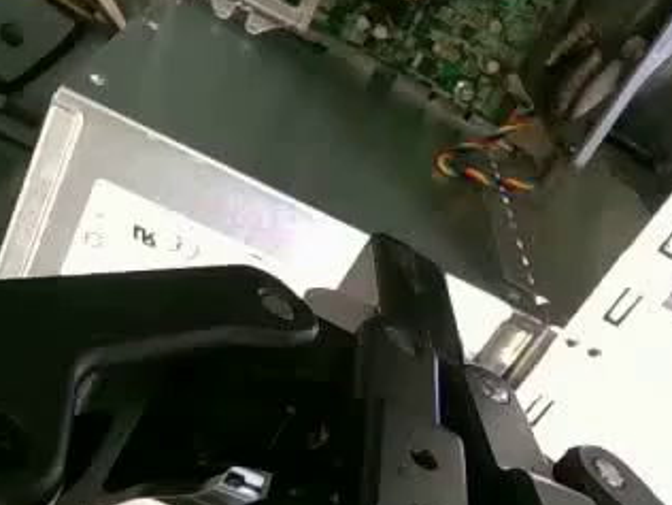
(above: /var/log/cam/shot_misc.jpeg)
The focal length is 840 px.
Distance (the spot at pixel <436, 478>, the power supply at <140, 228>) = 0.151 metres.
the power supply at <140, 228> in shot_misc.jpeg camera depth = 0.222 metres.
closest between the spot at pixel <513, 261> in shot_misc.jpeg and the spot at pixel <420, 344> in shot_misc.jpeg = The spot at pixel <420, 344> in shot_misc.jpeg.
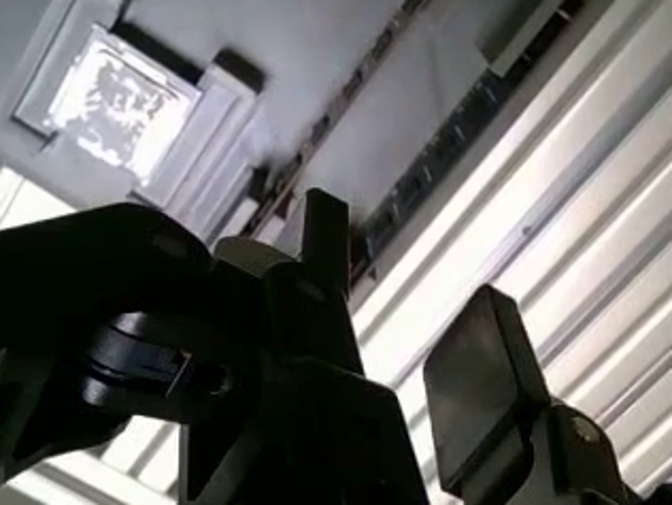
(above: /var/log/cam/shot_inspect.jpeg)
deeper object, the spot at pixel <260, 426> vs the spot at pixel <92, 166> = The spot at pixel <92, 166>.
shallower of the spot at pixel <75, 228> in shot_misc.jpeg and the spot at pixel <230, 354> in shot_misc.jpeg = The spot at pixel <230, 354> in shot_misc.jpeg.
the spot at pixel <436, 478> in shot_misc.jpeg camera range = 0.087 metres.
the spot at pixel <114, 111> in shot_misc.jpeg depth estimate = 0.209 metres.
